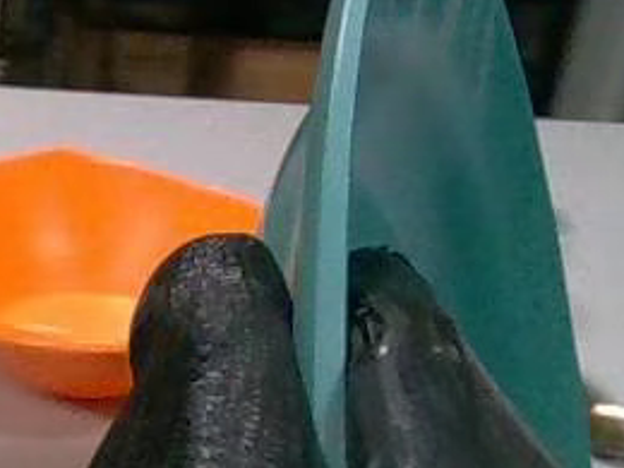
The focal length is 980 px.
Q1. Distance of point column 99, row 186 from the lens?
A1. 18.9 inches

Q2. Distance of point column 210, row 298 from the lens?
A2. 3.1 inches

Q3. Distance of point column 433, row 138 from the lens?
A3. 7.8 inches

Q4. Distance of point column 73, row 159 from the lens?
A4. 19.1 inches

Q5. Distance of point column 1, row 399 from the lens?
A5. 14.9 inches

Q6. Distance of point column 320, row 402 from the lens?
A6. 2.9 inches

